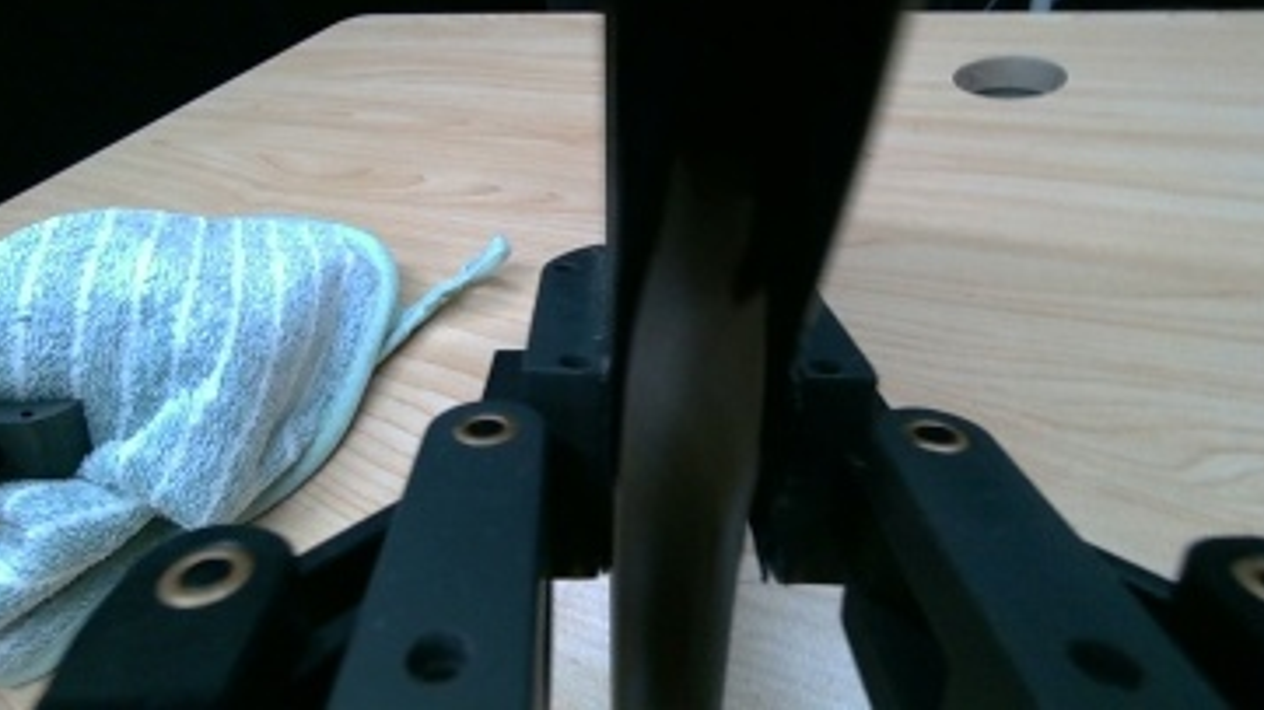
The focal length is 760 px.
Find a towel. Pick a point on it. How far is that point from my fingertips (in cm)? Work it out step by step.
Where the fingertips would meet: at (664, 334), depth: about 11.2 cm
Towel: at (159, 327), depth: about 21.4 cm
Forward = object depth - fingertip depth = 21.4 - 11.2 = 10.2 cm
Right of the fingertips: about -13.4 cm
Down from the fingertips: about 0.4 cm
Distance = sqrt(forward^2 + right^2 + down^2) = sqrt(10.2^2 + (-13.4)^2 + 0.4^2) = 16.8 cm
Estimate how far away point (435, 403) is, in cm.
26.0
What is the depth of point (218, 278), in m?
0.227
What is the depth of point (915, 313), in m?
0.250
